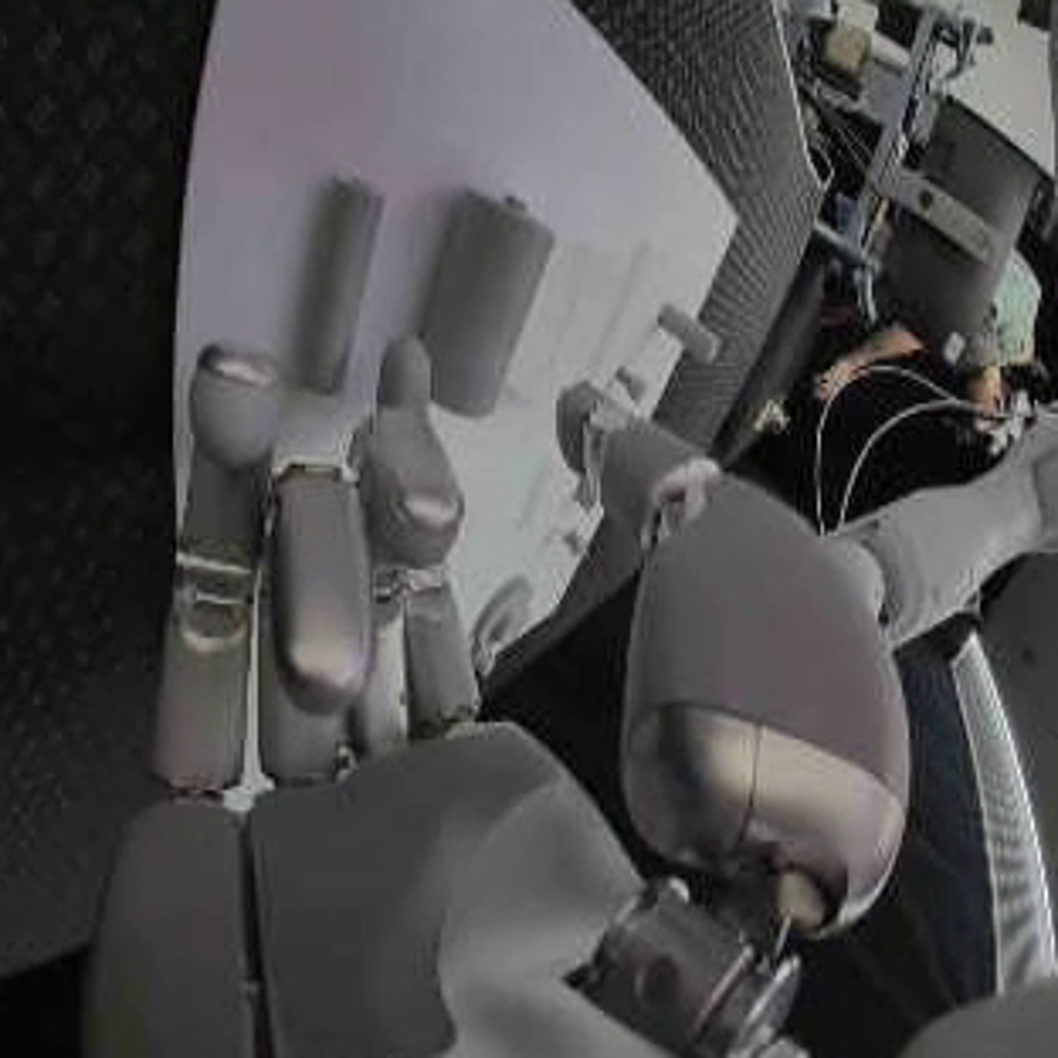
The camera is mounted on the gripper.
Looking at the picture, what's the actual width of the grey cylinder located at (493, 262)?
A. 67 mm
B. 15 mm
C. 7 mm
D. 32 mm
D
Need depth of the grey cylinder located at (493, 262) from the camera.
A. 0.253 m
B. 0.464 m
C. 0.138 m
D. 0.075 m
C
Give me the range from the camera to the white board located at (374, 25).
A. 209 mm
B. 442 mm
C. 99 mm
C
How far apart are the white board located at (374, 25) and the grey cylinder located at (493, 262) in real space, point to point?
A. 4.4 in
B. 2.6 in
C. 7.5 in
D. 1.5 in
B
